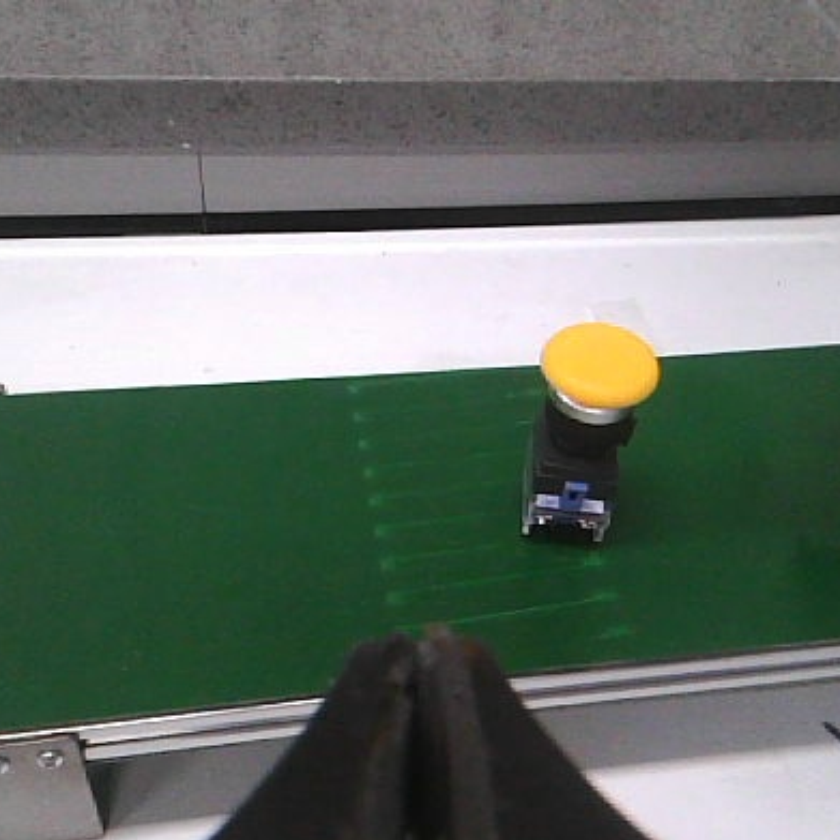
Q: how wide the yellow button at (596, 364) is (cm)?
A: About 3.7 centimeters.
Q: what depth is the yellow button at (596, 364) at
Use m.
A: About 0.332 meters.
